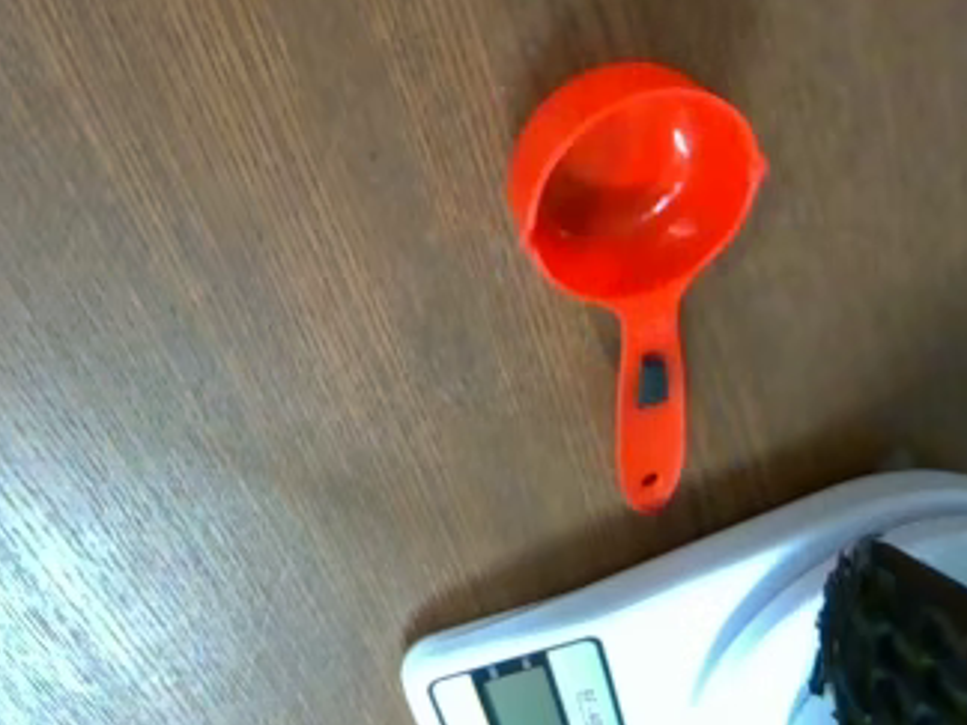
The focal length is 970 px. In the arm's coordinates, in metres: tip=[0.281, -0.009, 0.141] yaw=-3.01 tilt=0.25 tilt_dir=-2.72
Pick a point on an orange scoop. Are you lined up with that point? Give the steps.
Orange scoop: at (637, 177)
Going straight down, the gripper lands at: (241, 147)
Error right in the picture ~ 0.102 m
Error up in the picture ~ -0.013 m
Picture right, in the arm's axes = (cos(yaw), sin(yaw)) = (cos(-3.01), sin(-3.01)) = (-0.991, -0.131)
Picture up, in the arm's axes = (-sin(yaw), cos(yaw)) = (0.131, -0.991)
Move = error right * picture right + error up * picture up = 0.102 * (-0.991, -0.131) + (-0.013) * (0.131, -0.991) = (-0.103, 0.000) m
New position = tip + move = (0.281, -0.009) + (-0.103, 0.000) = (0.178, -0.009) m
Distance to move = sqrt((-0.103)**2 + 0.000**2) = 0.103 m
Lined up (within 0.02 m)? 0.103 >= 0.02, so no
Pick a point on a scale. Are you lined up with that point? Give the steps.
Scale: at (637, 678)
Going straight down, the gripper lands at: (241, 147)
Error right in the picture ~ 0.113 m
Error up in the picture ~ -0.174 m
Picture right, in the arm's axes = (cos(yaw), sin(yaw)) = (cos(-3.01), sin(-3.01)) = (-0.991, -0.131)
Picture up, in the arm's axes = (-sin(yaw), cos(yaw)) = (0.131, -0.991)
Move = error right * picture right + error up * picture up = 0.113 * (-0.991, -0.131) + (-0.174) * (0.131, -0.991) = (-0.135, 0.158) m
New position = tip + move = (0.281, -0.009) + (-0.135, 0.158) = (0.146, 0.149) m
Distance to move = sqrt((-0.135)**2 + 0.158**2) = 0.208 m
Lined up (within 0.02 m)? 0.208 >= 0.02, so no
